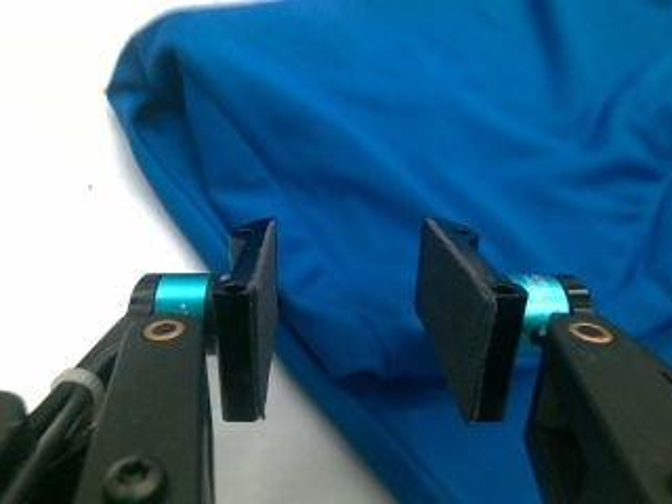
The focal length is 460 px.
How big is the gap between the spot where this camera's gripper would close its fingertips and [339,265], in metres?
0.010

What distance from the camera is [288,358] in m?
0.102

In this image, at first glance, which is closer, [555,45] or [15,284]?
[15,284]

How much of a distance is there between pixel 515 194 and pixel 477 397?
0.094 meters

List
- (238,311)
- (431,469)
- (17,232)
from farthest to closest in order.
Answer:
(17,232) > (431,469) > (238,311)

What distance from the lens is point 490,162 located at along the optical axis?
15.8 cm

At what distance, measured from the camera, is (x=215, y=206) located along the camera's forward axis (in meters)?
0.116

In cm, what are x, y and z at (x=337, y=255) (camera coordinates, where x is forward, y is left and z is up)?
(12.5, 0.0, -0.1)

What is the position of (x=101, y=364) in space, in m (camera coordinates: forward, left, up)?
(0.067, 0.036, -0.017)

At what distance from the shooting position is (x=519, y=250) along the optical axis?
14.0 centimetres

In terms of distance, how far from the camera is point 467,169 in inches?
6.06

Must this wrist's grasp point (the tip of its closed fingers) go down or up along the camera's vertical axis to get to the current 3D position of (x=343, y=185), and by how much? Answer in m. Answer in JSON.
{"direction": "up", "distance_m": 0.027}

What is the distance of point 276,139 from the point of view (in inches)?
5.14

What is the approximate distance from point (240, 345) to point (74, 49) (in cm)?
15.4

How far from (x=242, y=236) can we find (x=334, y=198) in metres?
0.046

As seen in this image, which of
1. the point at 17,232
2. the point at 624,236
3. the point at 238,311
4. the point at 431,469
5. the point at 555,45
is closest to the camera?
the point at 238,311

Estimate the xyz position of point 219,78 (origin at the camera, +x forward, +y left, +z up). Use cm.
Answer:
(13.0, 3.4, 5.0)

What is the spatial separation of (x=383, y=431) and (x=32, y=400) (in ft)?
0.257

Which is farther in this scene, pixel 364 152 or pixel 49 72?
pixel 49 72

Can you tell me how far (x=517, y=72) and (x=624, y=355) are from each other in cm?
15.2

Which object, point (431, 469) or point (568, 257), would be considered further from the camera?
point (568, 257)

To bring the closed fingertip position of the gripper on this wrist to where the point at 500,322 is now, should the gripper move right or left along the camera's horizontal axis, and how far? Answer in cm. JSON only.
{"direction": "right", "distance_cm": 2.3}

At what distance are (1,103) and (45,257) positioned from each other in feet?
0.217

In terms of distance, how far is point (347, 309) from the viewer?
0.113m

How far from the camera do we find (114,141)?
14.2cm

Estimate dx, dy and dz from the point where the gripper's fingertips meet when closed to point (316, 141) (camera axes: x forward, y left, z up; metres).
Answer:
(0.019, 0.009, 0.040)

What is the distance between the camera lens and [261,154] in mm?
129
